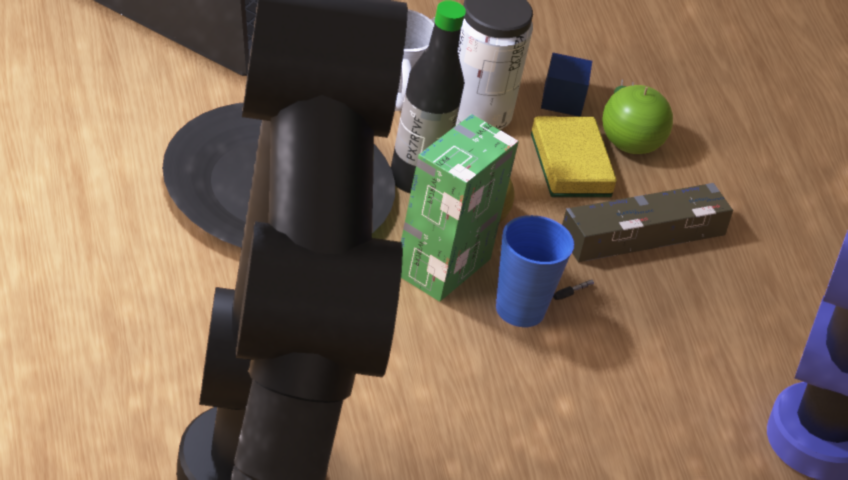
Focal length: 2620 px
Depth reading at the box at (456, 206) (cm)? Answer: 263 centimeters
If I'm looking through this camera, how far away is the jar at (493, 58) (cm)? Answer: 285 centimeters
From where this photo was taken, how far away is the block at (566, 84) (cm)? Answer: 295 centimeters
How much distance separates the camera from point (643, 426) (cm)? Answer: 263 centimeters
